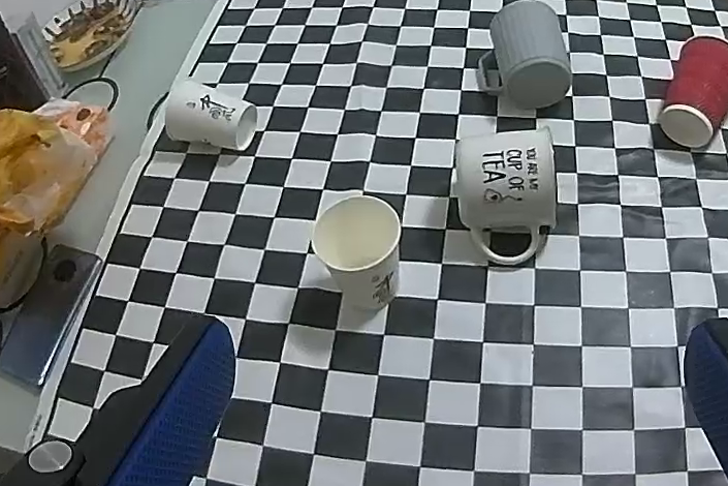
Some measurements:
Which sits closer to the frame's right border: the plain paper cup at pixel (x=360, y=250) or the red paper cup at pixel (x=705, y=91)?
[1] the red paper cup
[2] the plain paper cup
1

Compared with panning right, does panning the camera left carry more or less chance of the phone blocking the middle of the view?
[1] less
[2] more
2

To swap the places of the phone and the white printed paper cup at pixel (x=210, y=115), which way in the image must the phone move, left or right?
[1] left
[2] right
2

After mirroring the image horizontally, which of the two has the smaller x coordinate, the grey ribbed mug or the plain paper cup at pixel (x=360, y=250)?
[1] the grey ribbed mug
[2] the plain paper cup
1

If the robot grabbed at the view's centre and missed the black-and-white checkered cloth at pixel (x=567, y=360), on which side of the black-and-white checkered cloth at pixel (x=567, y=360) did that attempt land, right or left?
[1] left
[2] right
1

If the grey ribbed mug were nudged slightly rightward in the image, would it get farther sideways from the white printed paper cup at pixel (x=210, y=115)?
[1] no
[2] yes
2

